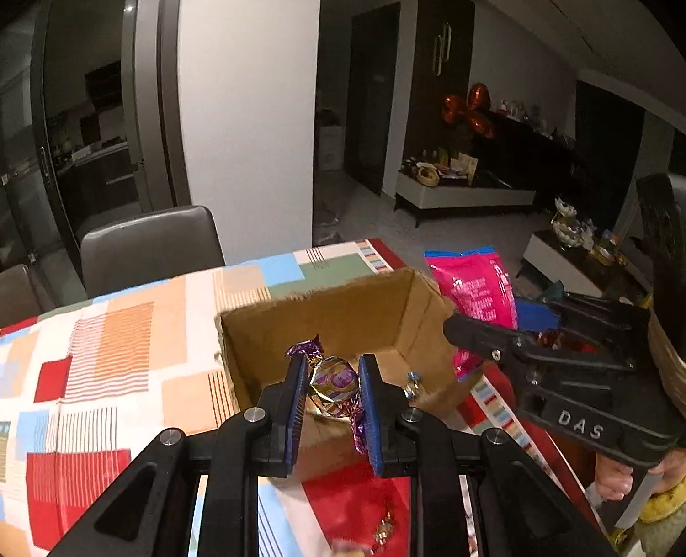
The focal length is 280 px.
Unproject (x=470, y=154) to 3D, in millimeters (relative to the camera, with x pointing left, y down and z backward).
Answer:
(-1242, -1210, -2345)

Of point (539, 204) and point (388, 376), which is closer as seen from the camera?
point (388, 376)

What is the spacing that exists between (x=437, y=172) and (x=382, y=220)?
0.641 m

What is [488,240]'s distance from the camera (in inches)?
92.29

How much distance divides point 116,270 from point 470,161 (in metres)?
2.680

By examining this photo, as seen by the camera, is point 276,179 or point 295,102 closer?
point 295,102

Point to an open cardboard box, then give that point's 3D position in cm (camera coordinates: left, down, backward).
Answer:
[336, 310], at (0.7, 3.5, -31.0)

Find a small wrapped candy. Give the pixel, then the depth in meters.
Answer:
(412, 385), 0.354 meters

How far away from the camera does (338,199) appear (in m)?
2.688

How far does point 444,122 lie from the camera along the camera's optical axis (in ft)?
7.118

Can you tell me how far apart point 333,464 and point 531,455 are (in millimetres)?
290

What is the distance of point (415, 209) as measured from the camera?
2385mm

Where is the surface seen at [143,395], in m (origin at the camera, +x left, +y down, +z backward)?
(0.288, 0.167, -0.305)

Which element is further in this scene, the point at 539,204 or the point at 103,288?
the point at 539,204

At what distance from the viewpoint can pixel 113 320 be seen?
1.323ft

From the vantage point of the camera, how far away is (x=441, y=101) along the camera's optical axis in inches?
79.95

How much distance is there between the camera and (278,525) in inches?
8.20

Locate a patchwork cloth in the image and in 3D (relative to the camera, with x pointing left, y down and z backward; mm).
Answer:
(108, 346), at (414, 115, -357)

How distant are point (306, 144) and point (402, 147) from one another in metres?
1.393

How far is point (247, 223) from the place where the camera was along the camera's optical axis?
132.3 cm
